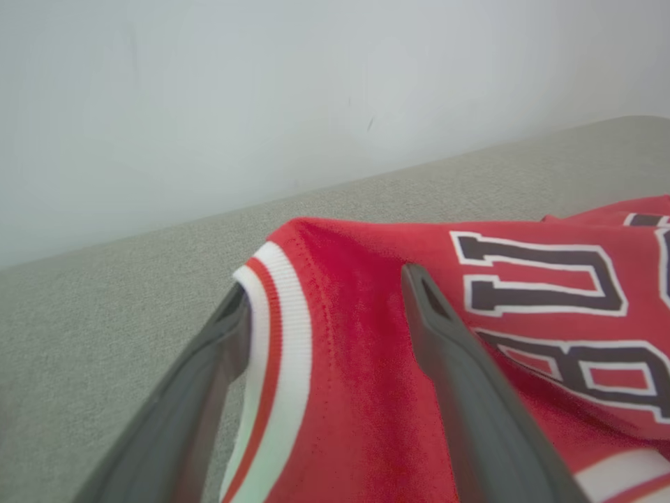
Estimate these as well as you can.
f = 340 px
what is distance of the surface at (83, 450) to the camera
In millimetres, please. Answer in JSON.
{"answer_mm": 156}

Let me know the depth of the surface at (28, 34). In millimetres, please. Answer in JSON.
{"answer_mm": 303}

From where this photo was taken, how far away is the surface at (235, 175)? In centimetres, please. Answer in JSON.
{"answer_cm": 45.7}

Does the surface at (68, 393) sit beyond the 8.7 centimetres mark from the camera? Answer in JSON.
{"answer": true}

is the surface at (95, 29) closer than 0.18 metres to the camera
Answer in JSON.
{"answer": false}

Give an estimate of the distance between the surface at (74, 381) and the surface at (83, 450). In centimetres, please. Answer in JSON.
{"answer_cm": 4.7}

